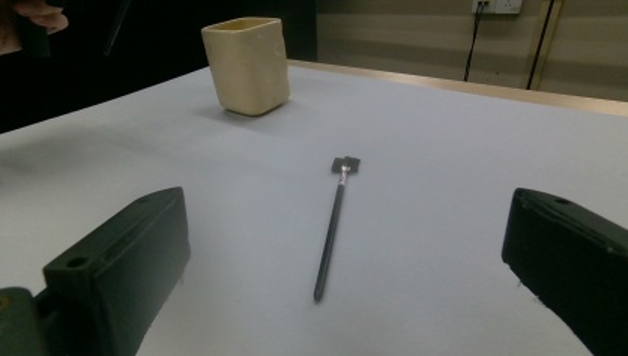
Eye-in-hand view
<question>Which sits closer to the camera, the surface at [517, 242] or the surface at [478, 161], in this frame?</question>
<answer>The surface at [517, 242] is the nearer one.</answer>
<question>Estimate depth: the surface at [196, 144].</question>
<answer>Depth: 387 mm.</answer>
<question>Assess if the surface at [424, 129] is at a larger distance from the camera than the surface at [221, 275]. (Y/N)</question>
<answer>Y</answer>
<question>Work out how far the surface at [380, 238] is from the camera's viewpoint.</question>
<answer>The surface at [380, 238] sits about 236 mm away.</answer>
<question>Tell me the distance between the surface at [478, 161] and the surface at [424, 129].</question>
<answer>About 77 mm apart.</answer>
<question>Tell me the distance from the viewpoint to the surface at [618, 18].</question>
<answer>Close to 1093 mm.</answer>
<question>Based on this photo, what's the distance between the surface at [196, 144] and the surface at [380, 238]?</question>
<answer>That's roughly 255 mm.</answer>
